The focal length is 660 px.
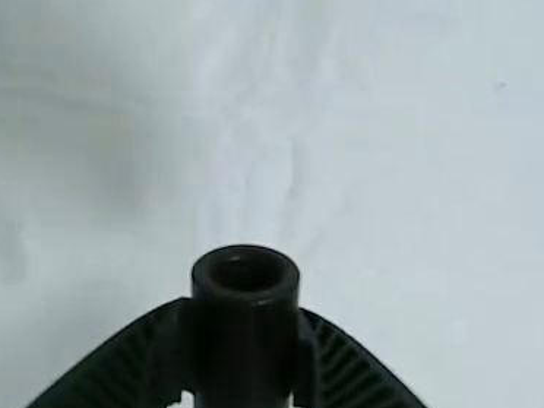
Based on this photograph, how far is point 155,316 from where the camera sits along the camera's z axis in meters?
0.126

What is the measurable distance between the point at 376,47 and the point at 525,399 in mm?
111

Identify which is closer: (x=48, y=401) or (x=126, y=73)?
(x=48, y=401)

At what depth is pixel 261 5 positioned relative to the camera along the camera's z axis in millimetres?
165

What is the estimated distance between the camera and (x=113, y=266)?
0.175m

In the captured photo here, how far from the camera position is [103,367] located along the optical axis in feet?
0.359

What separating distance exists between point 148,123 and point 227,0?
0.118 ft

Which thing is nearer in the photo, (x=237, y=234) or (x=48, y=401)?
(x=48, y=401)

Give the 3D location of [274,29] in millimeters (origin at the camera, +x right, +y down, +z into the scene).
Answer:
(1, -43, 166)

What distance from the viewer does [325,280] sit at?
0.181m

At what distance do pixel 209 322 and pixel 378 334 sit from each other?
3.12 inches

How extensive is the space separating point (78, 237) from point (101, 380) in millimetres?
74

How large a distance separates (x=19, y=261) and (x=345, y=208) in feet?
0.286

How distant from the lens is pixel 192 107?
168mm

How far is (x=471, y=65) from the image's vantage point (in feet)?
0.564

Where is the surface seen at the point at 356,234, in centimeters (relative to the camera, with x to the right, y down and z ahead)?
(2.3, 0.8, 17.8)

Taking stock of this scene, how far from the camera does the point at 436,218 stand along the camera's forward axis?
7.06 inches

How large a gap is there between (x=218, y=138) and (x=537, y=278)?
9.7 centimetres

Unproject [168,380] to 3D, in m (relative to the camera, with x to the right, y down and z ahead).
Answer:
(-0.019, 0.033, 0.120)

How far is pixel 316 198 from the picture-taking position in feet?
0.576

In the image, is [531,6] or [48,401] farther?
[531,6]
